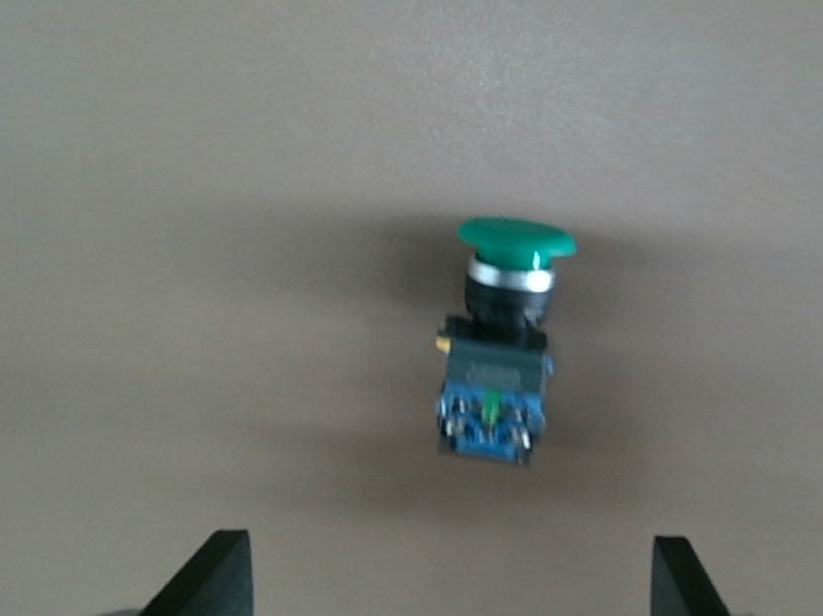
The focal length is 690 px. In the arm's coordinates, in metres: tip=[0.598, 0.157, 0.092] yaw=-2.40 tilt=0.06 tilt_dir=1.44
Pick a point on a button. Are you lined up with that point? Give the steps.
Button: pixel (499, 342)
Where the gripper would land: (478, 447)
Offset right in the picture ≈ 0.008 m
Offset up in the picture ≈ 0.036 m
Picture right, in the arm's axes = (cos(yaw), sin(yaw)) = (cos(-2.40), sin(-2.40)) = (-0.737, -0.675)
Picture up, in the arm's axes = (-sin(yaw), cos(yaw)) = (0.675, -0.737)
Move = offset right × picture right + offset up × picture up = 0.008 × (-0.737, -0.675) + 0.036 × (0.675, -0.737) = (0.018, -0.032) m
Target = tip + move = (0.598, 0.157) + (0.018, -0.032) = (0.616, 0.125) m
Distance to move = √(0.018² + (-0.032)²) = 0.037 m
Lined up (within 0.02 m)? 0.037 ≥ 0.02, so no
